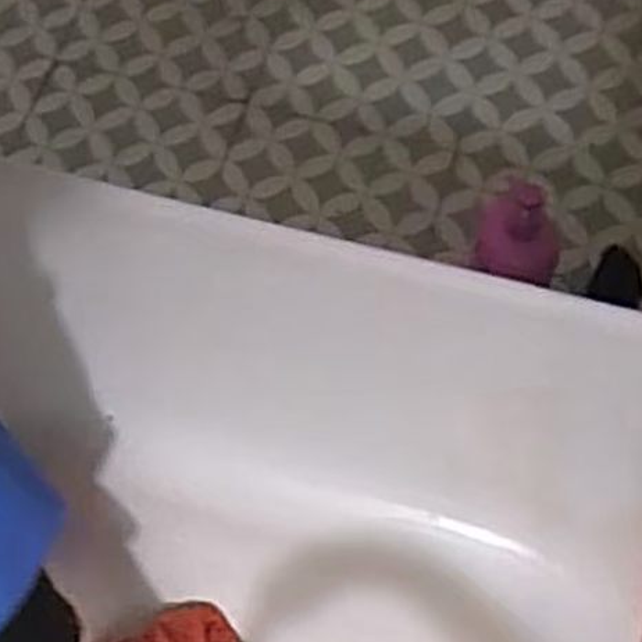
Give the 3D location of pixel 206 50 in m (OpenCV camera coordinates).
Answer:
(-0.163, -0.381, 1.473)

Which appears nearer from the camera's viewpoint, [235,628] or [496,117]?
[235,628]

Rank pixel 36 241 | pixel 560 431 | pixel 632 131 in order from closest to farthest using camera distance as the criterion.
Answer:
pixel 560 431 → pixel 36 241 → pixel 632 131

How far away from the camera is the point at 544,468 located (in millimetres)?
450

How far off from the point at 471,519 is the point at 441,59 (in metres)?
1.126

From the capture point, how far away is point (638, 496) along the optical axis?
0.441 meters

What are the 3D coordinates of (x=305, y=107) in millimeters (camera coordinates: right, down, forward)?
(-23, -291, 1435)

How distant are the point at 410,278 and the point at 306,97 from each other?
1006mm

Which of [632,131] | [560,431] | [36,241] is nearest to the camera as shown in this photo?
[560,431]

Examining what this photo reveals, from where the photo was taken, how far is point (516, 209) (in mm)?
1133

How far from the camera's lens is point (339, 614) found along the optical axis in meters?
0.485

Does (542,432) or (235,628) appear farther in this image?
(235,628)

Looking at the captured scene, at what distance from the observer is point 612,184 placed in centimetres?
142.3

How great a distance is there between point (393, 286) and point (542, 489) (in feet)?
0.353

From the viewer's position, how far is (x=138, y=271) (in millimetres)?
492

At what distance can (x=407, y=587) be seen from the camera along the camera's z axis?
1.530ft

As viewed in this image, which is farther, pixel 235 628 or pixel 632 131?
pixel 632 131

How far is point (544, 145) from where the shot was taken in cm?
144.1

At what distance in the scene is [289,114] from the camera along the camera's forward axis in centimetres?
142.6

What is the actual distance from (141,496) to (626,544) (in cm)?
21.0

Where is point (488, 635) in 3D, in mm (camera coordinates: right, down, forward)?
(71, 135, 460)

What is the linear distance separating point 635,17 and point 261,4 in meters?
0.528

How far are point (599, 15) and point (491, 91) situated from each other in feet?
0.688
